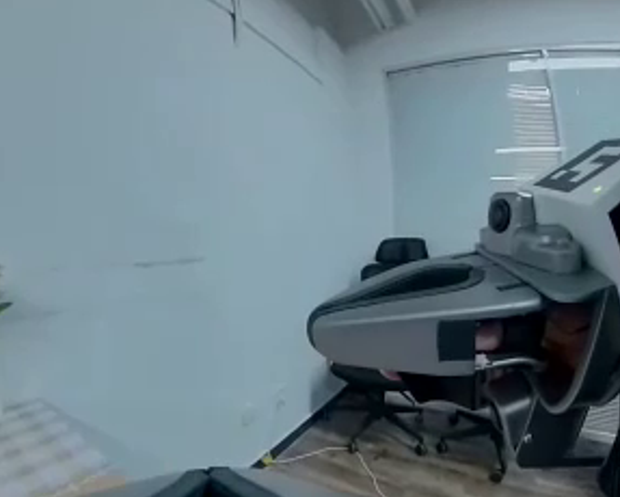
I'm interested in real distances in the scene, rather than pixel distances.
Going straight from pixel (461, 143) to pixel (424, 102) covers 0.35 m.
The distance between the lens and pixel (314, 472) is 1.40 m.
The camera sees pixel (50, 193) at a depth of 0.61 m.
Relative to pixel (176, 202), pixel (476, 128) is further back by 1.12 m.
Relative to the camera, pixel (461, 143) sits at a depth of 2.13 m.
